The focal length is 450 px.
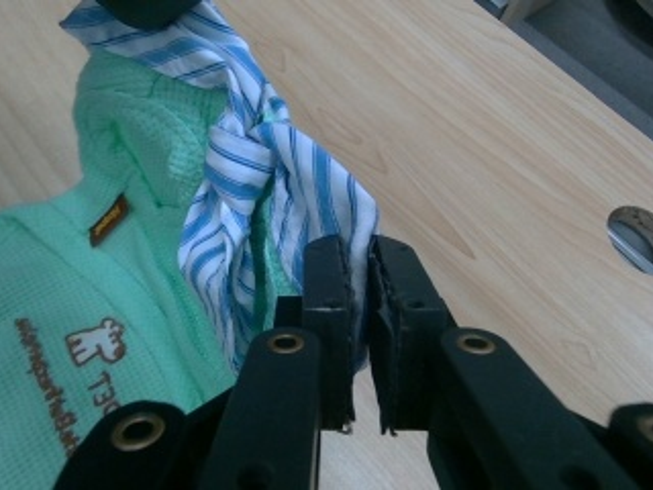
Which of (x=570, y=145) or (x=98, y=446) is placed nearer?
(x=98, y=446)

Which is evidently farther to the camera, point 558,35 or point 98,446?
point 558,35

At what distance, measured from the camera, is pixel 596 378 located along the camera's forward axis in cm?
23.0

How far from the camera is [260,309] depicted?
10.4 centimetres

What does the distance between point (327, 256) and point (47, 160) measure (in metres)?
0.216

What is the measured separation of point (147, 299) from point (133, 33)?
0.122 meters

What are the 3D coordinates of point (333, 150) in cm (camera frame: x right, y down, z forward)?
(0.4, -5.7, 26.9)

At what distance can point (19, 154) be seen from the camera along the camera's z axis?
232 mm

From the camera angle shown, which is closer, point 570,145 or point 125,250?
point 125,250

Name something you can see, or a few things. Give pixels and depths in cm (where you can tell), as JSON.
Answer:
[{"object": "striped tie", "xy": [254, 192]}, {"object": "bag", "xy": [9, 297], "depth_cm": 19.5}]

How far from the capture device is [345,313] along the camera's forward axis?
0.235 ft

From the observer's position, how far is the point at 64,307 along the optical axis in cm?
19.7

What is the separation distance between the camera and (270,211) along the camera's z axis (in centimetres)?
9.9

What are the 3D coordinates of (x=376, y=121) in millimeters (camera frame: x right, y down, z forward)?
(32, -79, 286)

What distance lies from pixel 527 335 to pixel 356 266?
0.180m

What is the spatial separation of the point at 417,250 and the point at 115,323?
157mm

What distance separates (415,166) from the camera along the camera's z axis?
0.899 feet

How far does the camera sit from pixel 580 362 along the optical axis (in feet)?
0.763
